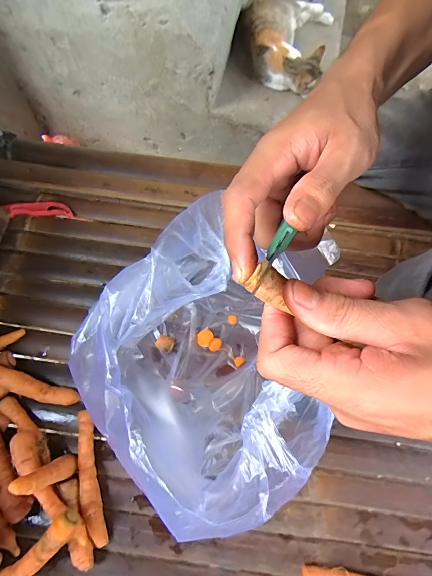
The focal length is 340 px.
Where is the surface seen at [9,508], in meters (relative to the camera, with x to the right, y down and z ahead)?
(-0.176, 0.188, 0.301)

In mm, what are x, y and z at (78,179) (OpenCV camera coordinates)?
(-183, -146, 452)

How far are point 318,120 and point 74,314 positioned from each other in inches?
12.78

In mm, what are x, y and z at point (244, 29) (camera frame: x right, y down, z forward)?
(83, -747, 947)

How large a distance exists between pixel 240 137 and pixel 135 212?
606mm

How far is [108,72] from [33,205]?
0.590m

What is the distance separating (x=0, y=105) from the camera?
847 mm

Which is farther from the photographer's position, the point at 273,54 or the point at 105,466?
the point at 273,54

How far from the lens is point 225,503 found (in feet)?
0.692

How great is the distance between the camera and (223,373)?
0.364m

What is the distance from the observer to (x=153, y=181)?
454mm

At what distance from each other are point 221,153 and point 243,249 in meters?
0.918

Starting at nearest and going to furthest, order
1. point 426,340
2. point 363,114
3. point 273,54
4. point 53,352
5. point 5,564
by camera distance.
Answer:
point 426,340, point 363,114, point 5,564, point 53,352, point 273,54

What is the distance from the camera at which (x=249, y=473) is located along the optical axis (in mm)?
220

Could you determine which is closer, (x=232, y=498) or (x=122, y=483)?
(x=232, y=498)

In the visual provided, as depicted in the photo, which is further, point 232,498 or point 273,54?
point 273,54

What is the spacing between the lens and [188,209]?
0.295m

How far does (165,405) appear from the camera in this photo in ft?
1.080

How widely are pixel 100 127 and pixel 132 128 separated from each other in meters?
0.105

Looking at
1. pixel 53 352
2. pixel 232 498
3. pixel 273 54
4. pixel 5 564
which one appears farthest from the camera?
pixel 273 54

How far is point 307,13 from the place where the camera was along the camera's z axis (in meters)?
1.017

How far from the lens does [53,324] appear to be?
0.388m

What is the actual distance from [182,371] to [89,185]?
0.901 feet
